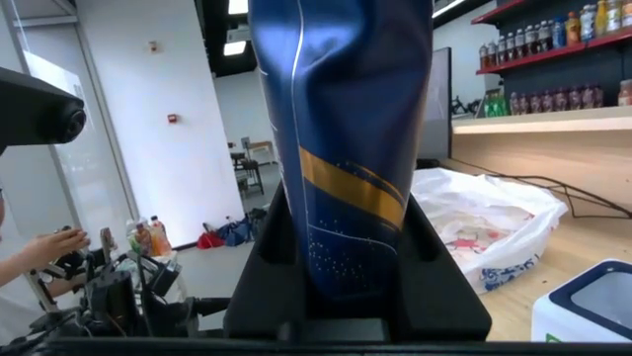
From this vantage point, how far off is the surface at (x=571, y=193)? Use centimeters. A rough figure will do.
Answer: 66 centimeters
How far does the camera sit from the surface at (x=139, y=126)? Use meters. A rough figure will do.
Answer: 3.35 meters
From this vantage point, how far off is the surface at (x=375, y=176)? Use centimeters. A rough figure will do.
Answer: 6 centimeters
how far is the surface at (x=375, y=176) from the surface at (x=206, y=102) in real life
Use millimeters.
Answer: 3732 millimeters
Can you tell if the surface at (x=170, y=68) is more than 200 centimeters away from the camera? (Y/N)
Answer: Y
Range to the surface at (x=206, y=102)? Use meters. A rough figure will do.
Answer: 3.51 meters
